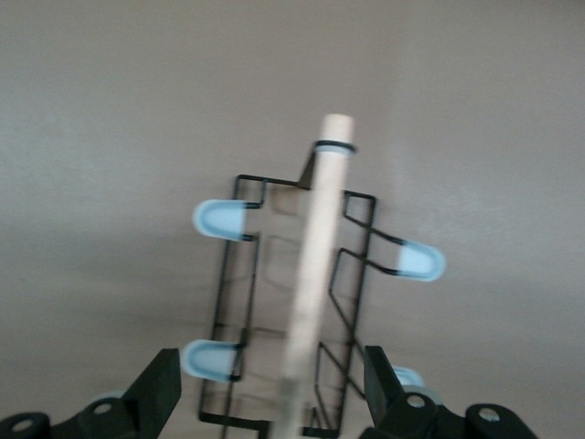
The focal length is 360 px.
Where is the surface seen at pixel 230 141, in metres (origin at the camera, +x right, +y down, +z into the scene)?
(-0.060, -0.077, 0.331)

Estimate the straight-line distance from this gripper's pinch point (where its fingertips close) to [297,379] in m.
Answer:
0.017

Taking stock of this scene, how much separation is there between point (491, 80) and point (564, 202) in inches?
5.52

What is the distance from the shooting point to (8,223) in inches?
12.62

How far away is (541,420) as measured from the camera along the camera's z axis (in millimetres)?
341

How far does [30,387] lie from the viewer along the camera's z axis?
32.0cm

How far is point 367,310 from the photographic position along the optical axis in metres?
0.335

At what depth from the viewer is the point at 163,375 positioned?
0.438ft

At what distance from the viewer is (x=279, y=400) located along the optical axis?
173 mm

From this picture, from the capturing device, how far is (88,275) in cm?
32.3

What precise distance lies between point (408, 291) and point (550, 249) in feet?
0.487

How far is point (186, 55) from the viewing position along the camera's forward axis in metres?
0.330

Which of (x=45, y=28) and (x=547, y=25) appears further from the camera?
(x=547, y=25)

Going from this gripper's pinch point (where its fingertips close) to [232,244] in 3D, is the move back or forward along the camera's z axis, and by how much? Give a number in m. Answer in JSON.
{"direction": "forward", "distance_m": 0.166}

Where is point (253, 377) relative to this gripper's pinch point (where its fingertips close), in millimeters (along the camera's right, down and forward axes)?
(-29, 81, 165)

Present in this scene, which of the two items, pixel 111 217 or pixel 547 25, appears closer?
pixel 111 217

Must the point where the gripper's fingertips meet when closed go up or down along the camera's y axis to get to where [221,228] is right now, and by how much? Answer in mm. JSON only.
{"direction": "up", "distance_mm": 60}

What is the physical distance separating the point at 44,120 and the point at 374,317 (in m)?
0.357

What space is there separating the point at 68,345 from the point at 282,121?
28.6 cm

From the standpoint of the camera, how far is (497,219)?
0.342 metres

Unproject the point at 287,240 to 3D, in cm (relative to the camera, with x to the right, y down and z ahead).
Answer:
(-0.7, 1.6, 33.2)

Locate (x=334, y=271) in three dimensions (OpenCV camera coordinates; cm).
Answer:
(3.6, 4.5, 33.3)

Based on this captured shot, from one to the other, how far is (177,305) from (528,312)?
1.105 feet

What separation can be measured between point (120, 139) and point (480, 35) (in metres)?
0.360
